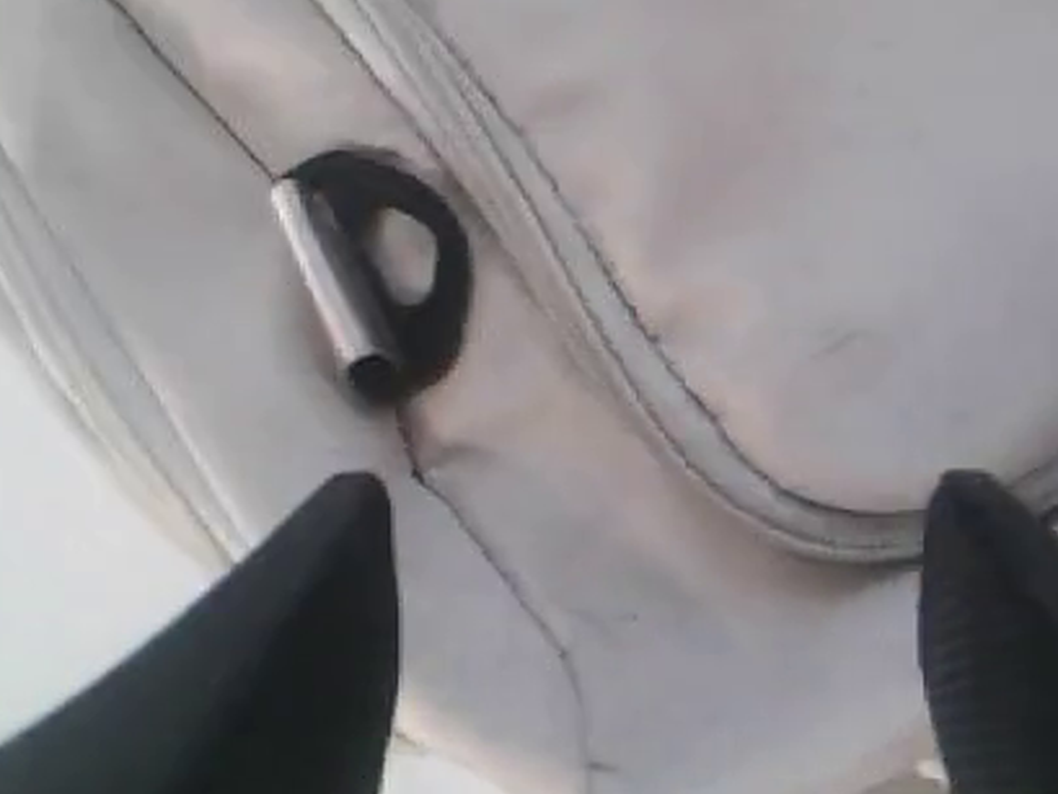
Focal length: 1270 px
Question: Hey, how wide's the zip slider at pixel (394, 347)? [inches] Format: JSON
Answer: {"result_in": 0.9}

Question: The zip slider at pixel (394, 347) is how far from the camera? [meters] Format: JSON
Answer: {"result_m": 0.177}

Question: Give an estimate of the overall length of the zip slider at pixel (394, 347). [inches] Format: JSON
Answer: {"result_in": 1.4}

